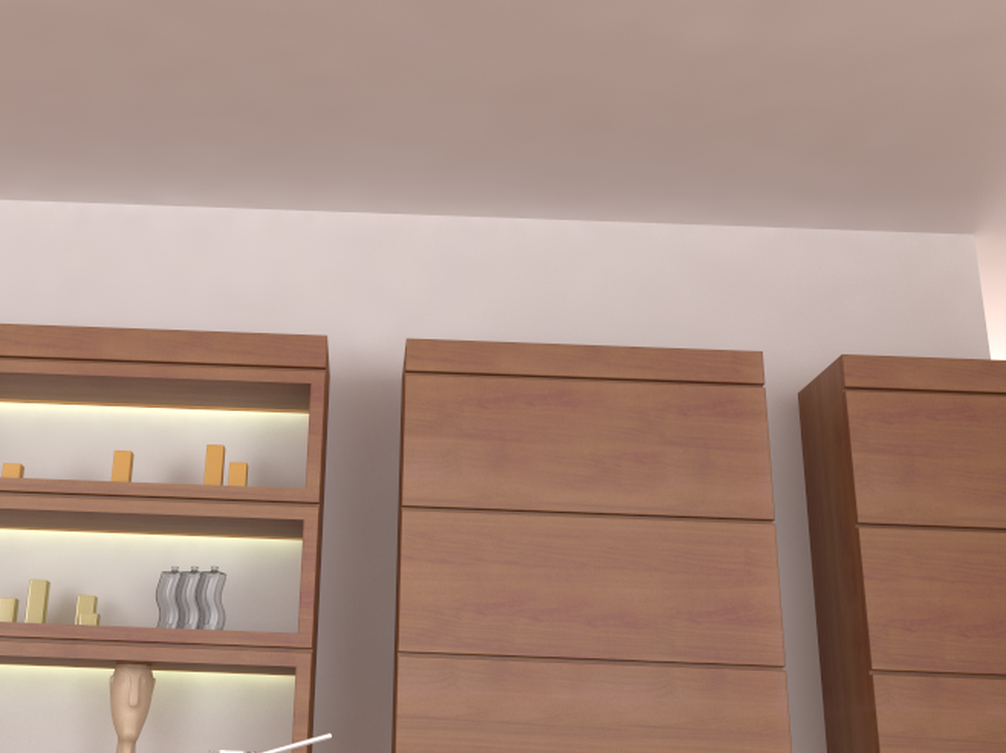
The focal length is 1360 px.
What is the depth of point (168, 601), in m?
3.326
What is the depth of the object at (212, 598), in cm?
332.5
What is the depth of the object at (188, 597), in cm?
333.9
